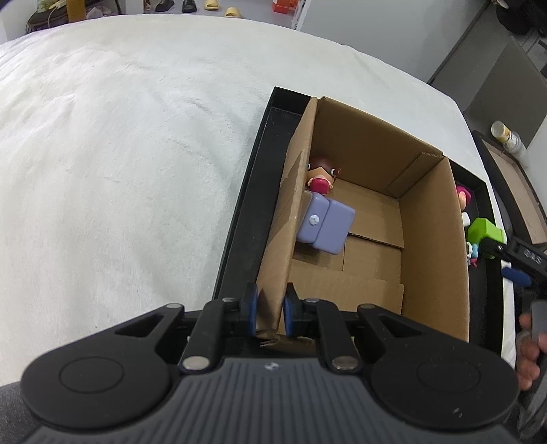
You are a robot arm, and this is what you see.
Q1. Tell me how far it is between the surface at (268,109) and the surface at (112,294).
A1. 244 millimeters.

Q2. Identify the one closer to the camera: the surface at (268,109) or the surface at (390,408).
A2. The surface at (390,408).

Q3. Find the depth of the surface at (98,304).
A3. 165 millimeters.

